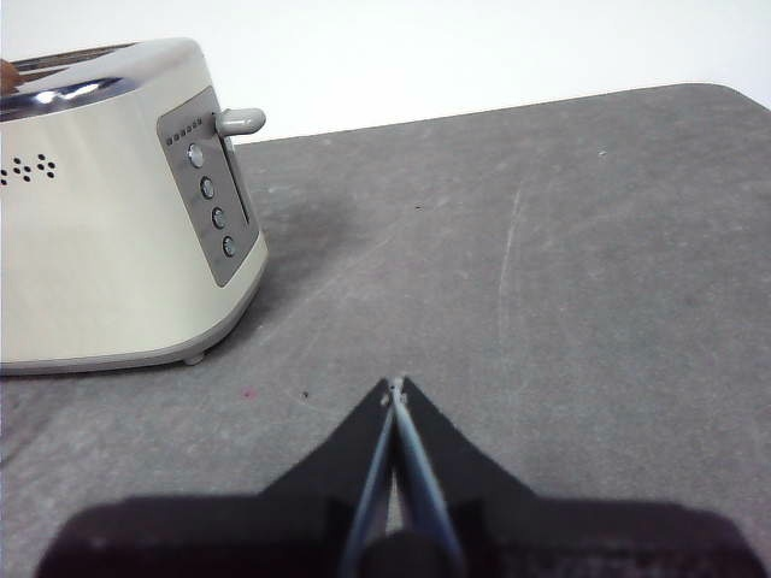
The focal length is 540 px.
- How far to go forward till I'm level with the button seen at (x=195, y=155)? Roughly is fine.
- 24 centimeters
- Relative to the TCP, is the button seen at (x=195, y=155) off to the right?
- No
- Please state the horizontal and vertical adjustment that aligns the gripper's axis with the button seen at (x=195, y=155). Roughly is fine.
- 12 centimeters to the left, then 3 centimeters up
